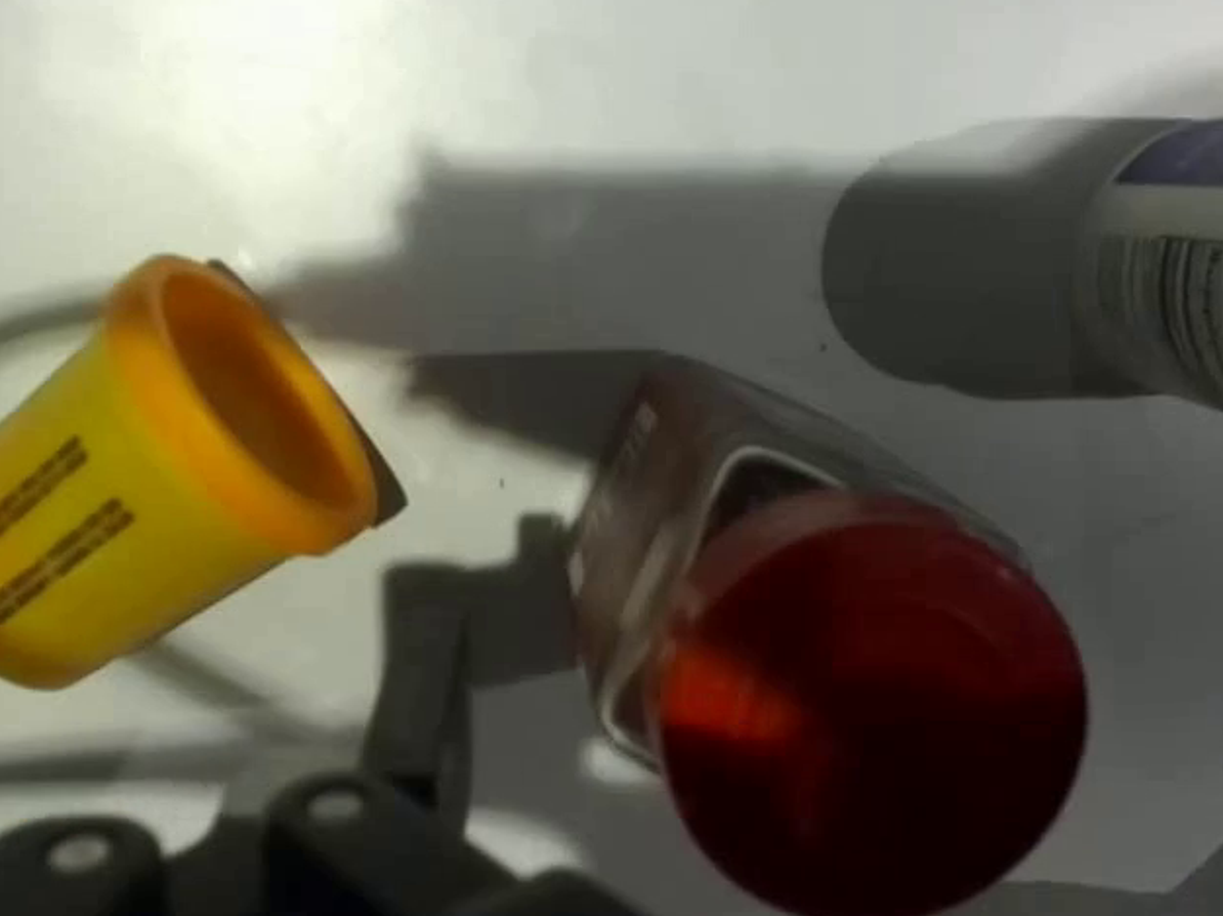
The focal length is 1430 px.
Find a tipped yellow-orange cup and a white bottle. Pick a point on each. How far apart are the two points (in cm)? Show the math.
Tipped yellow-orange cup: at (114, 479), depth ≈ 19.5 cm
White bottle: at (1218, 276), depth ≈ 19.5 cm
Offset in the image plane ≈ 15.3 cm
Depth offset = 19.5 - 19.5 = 0.0 cm
Straight-line distance = √(offset in the image plane² + depth offset²) = √(15.3² + 0.0²) = 15.3 cm
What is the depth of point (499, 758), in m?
0.257
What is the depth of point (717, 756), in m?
0.142
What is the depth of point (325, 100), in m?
0.232
